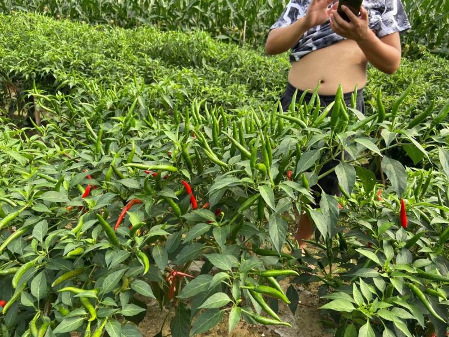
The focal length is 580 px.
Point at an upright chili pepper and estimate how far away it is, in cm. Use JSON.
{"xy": [403, 214], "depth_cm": 129.8}
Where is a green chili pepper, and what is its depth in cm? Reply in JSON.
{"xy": [151, 167], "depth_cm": 121.1}
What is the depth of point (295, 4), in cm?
184.3
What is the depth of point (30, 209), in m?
1.31
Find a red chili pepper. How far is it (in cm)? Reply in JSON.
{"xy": [126, 210], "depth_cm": 126.5}
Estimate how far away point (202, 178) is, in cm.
133.9
